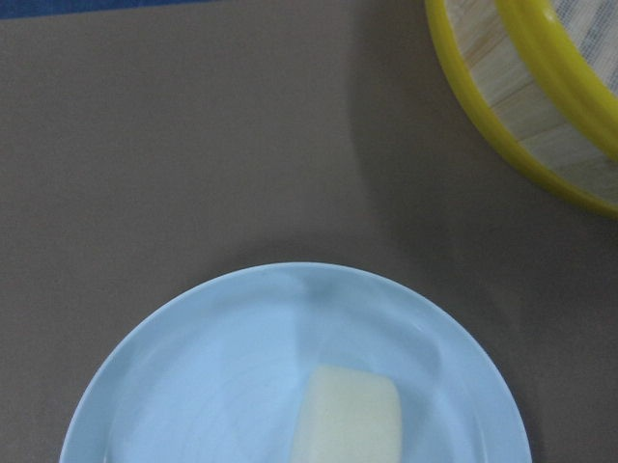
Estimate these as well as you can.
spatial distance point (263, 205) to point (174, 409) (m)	0.09
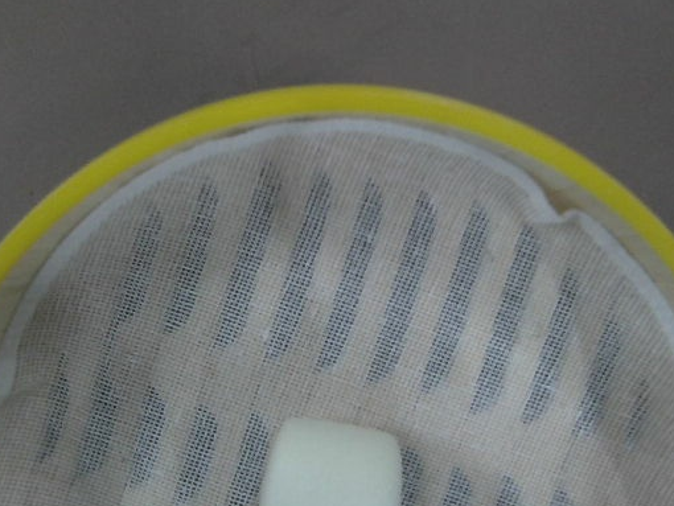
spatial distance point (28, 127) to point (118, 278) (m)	0.07
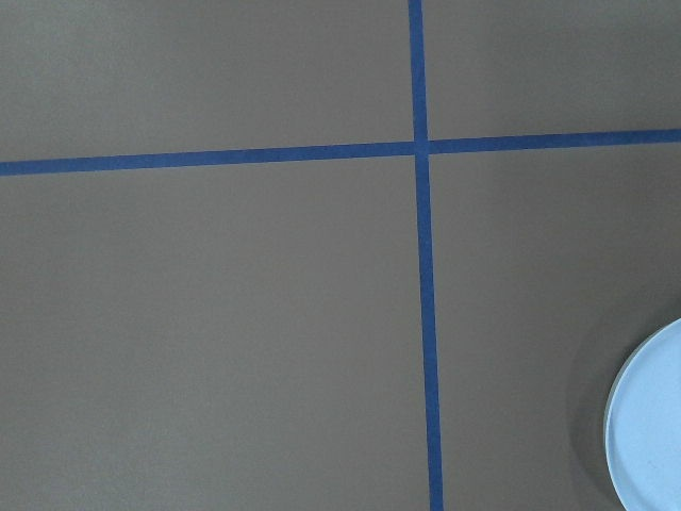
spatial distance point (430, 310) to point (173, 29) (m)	0.28
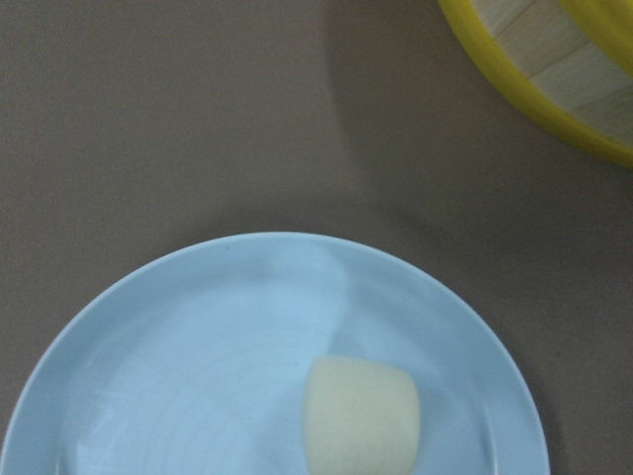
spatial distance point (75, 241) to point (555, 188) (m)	0.18
